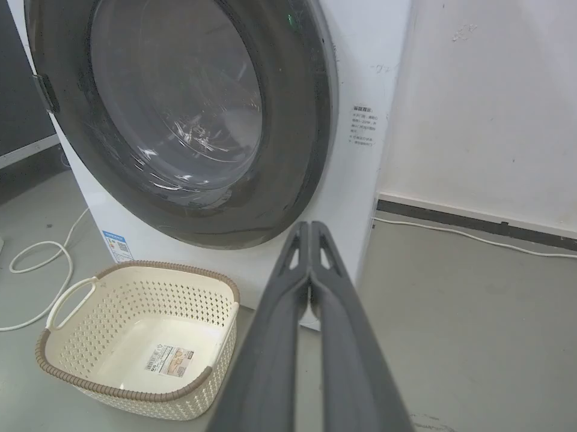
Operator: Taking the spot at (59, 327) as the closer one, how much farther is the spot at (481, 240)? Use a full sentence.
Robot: The depth of the spot at (481, 240) minus the depth of the spot at (59, 327) comes out to 0.375 m.
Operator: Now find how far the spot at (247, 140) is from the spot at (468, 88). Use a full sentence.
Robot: From the spot at (468, 88) to the spot at (247, 140) it is 0.616 m.
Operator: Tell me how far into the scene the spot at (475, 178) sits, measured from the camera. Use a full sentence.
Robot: The spot at (475, 178) appears at a camera distance of 0.826 m.
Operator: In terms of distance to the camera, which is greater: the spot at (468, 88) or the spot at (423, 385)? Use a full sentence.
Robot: Between the spot at (468, 88) and the spot at (423, 385), the object deeper in the scene is the spot at (468, 88).
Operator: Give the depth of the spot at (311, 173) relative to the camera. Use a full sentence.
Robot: The spot at (311, 173) sits 0.347 m from the camera.
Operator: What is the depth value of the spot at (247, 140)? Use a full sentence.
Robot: The distance from the camera to the spot at (247, 140) is 0.467 m.
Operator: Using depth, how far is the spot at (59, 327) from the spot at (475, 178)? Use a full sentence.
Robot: The spot at (59, 327) and the spot at (475, 178) sit about 1.035 m from each other.
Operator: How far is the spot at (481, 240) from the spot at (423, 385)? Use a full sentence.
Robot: A string stretched from the spot at (481, 240) to the spot at (423, 385) would measure 0.533 m.
